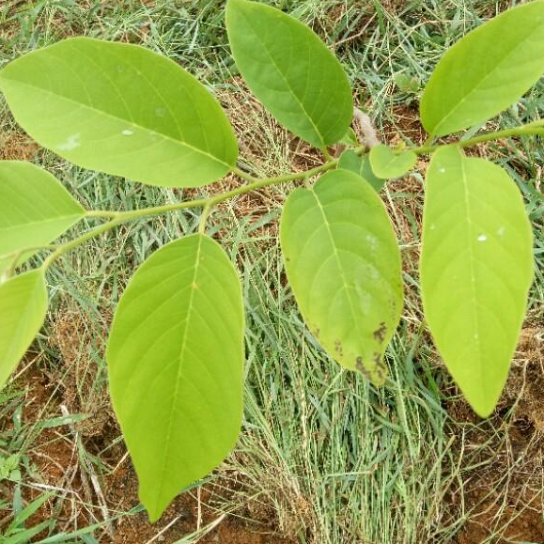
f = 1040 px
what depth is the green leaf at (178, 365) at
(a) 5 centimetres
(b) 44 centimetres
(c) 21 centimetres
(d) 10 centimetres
(b)
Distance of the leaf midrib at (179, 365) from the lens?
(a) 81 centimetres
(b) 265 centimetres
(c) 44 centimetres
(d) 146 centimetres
(c)
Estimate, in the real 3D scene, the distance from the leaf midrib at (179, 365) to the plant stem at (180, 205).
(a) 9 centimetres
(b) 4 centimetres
(a)
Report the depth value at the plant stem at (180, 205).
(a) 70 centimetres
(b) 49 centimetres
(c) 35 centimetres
(b)
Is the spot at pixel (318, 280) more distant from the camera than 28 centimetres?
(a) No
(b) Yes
(b)
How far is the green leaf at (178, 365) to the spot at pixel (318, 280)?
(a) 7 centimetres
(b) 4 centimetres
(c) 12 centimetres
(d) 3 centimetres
(a)
